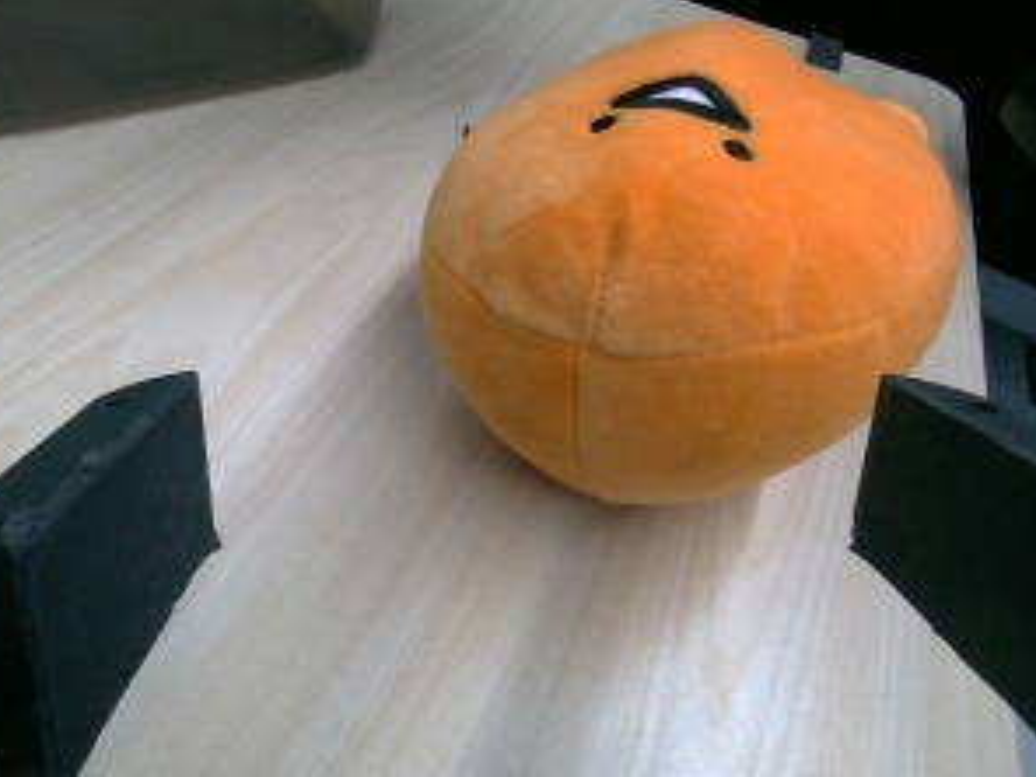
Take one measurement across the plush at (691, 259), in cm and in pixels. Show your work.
Physical size: about 9.9 cm
Edges: (591, 58), (795, 465)
Size in pixels = sqrt((795 - 591)^2 + (465 - 58)^2) = 455 px
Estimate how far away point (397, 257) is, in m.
0.27
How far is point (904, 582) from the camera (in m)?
0.09
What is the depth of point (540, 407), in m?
0.16
